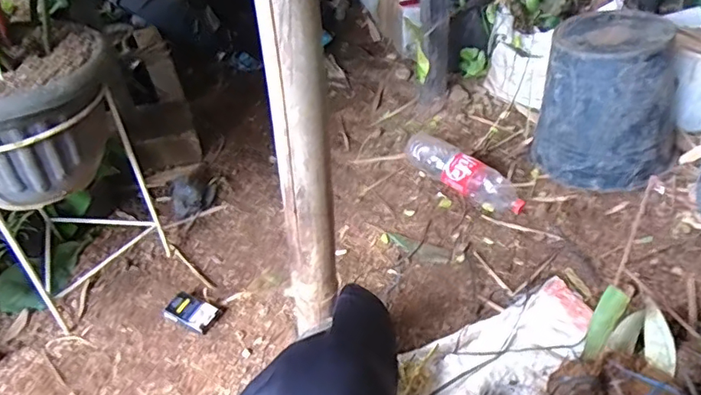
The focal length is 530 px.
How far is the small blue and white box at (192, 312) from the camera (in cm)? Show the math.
Edge pixels: (170, 301), (214, 322)
True size ≈ 9.2 cm
Size in pixels = √((214 − 170)² + (322 − 301)²) = 49 px
Distance = focal length × true size / size in pixels = 530 × 9.2 / 49 = 99.5 cm
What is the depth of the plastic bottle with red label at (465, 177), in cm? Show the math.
Edge pixels: (407, 141), (523, 208)
True size ≈ 31.4 cm
Size in pixels = √((523 − 407)² + (208 − 141)²) = 134 px
Distance = focal length × true size / size in pixels = 530 × 31.4 / 134 = 124.2 cm
